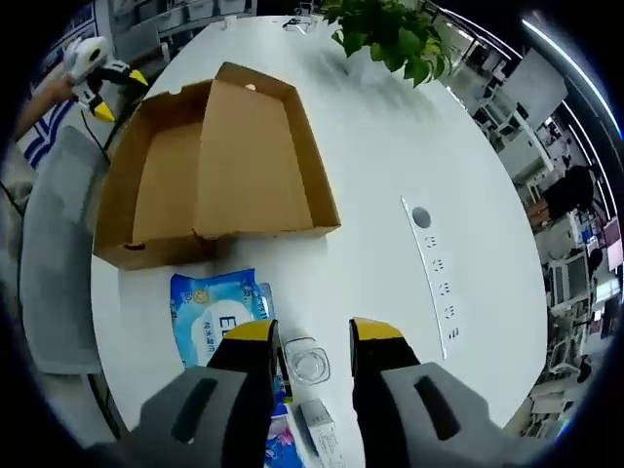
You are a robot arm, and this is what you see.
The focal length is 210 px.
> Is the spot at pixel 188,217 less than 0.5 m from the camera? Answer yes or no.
Yes.
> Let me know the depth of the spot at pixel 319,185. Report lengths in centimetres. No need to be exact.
27
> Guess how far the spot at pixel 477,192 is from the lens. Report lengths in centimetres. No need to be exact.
39
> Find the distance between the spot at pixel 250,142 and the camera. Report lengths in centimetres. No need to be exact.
26
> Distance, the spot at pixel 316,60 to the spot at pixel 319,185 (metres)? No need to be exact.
0.53
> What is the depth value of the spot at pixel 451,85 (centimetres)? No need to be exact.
269
